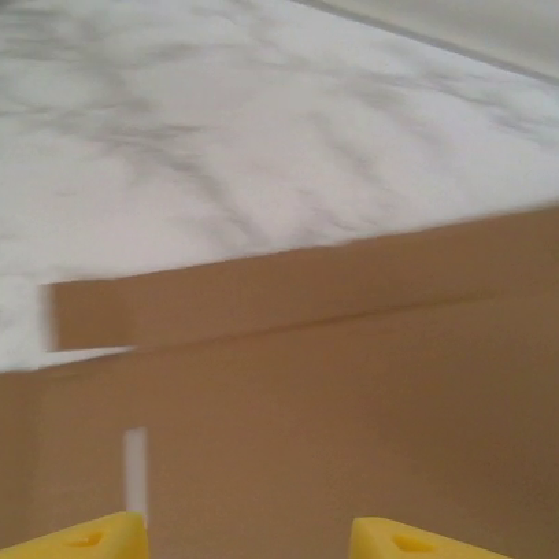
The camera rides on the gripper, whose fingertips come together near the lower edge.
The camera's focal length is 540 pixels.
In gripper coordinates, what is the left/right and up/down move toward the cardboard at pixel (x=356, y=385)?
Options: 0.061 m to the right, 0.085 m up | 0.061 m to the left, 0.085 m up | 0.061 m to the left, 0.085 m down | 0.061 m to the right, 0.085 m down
0.061 m to the right, 0.085 m down
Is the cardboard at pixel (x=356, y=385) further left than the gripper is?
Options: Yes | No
No
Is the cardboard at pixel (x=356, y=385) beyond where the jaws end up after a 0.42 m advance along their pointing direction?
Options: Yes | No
No
